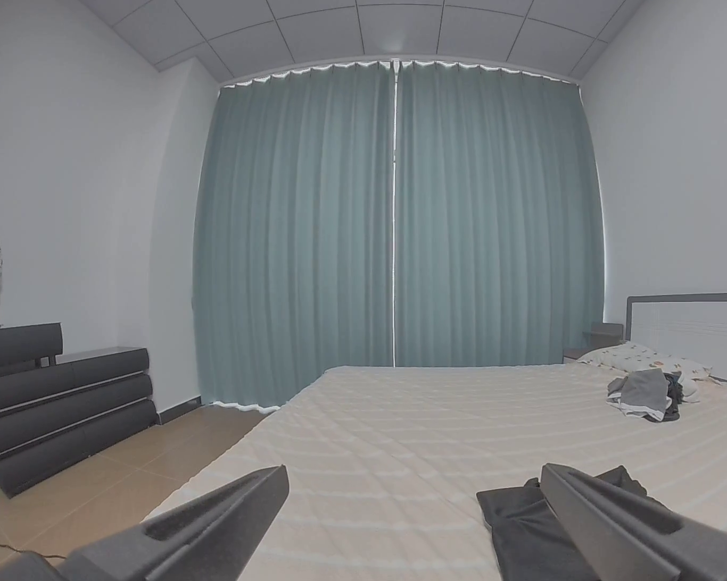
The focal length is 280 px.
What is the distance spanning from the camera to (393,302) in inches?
76.42

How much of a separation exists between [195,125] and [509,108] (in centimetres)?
258.7

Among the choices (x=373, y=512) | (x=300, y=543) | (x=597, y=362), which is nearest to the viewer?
(x=300, y=543)

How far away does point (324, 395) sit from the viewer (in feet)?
3.45

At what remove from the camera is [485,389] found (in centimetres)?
104.9

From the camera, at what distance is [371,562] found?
25.6 centimetres

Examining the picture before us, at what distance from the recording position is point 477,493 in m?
0.37

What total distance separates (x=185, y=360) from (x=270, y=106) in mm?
2199

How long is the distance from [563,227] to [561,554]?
2.22 meters

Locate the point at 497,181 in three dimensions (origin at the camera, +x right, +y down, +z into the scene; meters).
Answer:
(0.971, -0.854, 1.886)

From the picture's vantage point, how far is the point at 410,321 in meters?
1.92

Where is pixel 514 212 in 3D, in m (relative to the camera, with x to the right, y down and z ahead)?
(1.089, -0.616, 1.853)

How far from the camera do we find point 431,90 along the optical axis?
6.606ft

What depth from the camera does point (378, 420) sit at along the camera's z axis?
776mm

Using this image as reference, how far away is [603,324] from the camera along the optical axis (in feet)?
5.38

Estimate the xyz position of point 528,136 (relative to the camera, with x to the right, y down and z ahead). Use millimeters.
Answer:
(1258, -1303, 1866)

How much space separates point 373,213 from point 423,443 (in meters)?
1.69

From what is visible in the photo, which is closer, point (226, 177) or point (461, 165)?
point (461, 165)

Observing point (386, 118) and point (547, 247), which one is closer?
point (547, 247)

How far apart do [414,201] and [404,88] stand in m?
1.03

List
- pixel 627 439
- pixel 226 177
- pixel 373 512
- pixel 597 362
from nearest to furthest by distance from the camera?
pixel 373 512 → pixel 627 439 → pixel 597 362 → pixel 226 177

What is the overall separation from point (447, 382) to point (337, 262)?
3.859 feet

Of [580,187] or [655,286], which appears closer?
[655,286]
